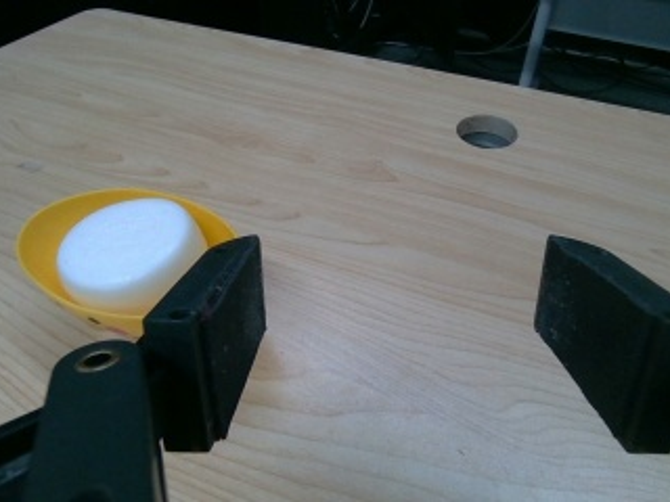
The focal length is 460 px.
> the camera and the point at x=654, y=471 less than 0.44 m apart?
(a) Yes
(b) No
a
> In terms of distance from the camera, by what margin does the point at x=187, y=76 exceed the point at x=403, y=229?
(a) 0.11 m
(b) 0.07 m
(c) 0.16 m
c
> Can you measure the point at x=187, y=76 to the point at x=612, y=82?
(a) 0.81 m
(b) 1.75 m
b
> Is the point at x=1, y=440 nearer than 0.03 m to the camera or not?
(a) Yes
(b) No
b
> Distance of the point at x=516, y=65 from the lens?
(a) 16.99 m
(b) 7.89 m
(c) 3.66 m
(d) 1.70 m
d
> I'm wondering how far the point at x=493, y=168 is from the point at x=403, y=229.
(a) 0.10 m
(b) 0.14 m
a
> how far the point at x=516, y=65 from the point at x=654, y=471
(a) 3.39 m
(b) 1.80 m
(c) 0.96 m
b
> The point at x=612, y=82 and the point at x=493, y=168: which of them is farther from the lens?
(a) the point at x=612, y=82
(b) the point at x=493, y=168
a
